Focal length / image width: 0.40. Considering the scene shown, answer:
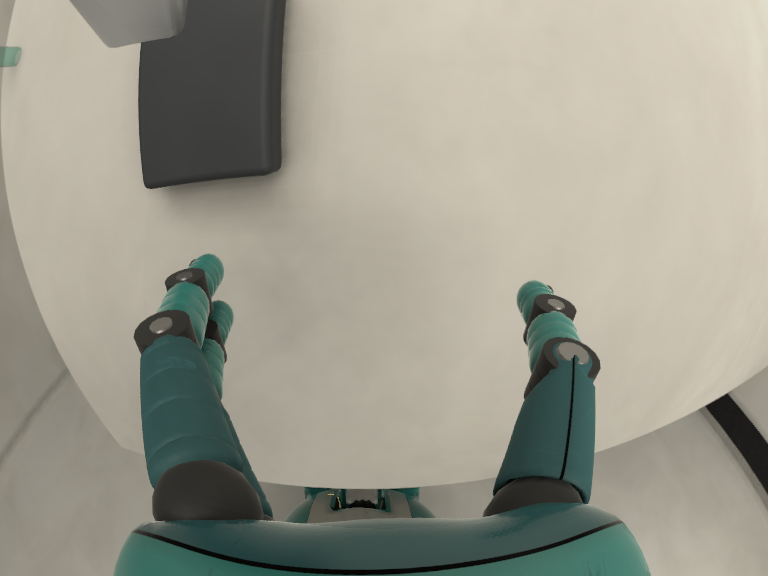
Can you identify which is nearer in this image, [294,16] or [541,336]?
[541,336]

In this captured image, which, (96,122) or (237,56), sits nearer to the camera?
(237,56)

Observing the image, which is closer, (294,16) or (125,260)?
(294,16)

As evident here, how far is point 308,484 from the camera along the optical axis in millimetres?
372

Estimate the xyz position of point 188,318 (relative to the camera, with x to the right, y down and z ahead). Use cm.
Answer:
(-5.2, 0.8, 7.0)

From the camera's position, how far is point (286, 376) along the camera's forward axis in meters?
0.269

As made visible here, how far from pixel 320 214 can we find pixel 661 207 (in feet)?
1.033

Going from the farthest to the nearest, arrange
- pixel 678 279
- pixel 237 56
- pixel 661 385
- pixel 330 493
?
pixel 330 493, pixel 661 385, pixel 678 279, pixel 237 56

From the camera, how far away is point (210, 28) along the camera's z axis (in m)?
0.113

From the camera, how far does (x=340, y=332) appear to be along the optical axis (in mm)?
248

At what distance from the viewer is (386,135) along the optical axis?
18.0 centimetres

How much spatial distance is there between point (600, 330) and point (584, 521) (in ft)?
1.019

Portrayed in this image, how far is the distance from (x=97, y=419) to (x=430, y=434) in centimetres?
167.8

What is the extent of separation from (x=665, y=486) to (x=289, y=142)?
1695 millimetres

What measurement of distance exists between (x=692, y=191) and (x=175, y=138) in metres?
0.459

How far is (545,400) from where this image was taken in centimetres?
6.4

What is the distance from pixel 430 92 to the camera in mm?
168

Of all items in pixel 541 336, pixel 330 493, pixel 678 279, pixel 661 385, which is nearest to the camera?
pixel 541 336

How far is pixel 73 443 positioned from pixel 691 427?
317.5 cm

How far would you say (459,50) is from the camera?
0.154 metres

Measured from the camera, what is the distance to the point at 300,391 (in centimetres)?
27.9

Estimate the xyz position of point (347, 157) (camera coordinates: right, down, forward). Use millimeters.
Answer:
(-24, -85, 186)

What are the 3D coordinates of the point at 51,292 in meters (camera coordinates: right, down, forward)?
(-0.405, 0.005, 0.213)
